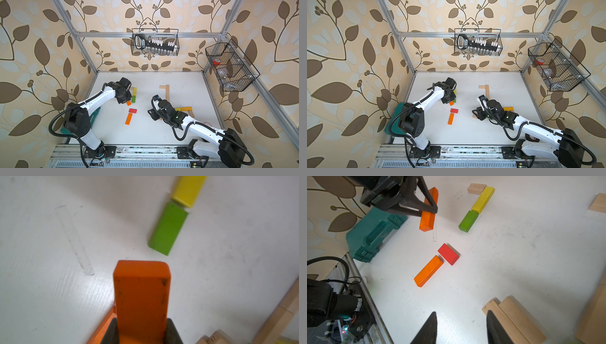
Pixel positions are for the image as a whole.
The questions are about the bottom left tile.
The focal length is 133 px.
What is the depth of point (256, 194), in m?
0.193
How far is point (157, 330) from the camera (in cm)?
7.7
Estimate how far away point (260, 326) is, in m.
0.268
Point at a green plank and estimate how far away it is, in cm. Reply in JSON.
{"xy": [168, 227], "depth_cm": 17.1}
